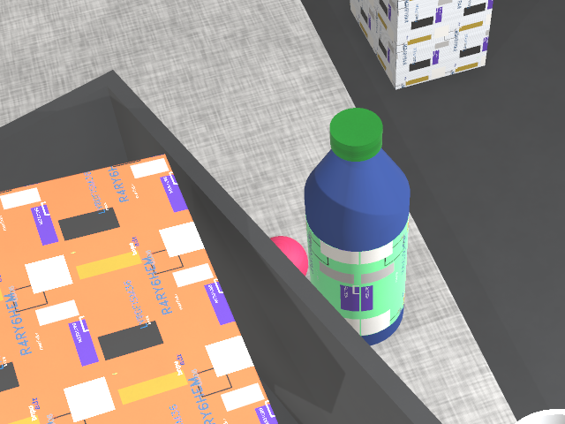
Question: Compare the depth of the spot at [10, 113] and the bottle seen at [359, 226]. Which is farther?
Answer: the spot at [10, 113]

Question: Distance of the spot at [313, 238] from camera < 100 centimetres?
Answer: yes

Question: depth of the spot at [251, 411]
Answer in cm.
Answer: 46.2 centimetres

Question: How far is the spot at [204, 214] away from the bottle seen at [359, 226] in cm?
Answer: 9.2 centimetres

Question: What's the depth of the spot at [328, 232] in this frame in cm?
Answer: 58.6 centimetres

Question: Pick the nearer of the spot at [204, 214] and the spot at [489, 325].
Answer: the spot at [204, 214]

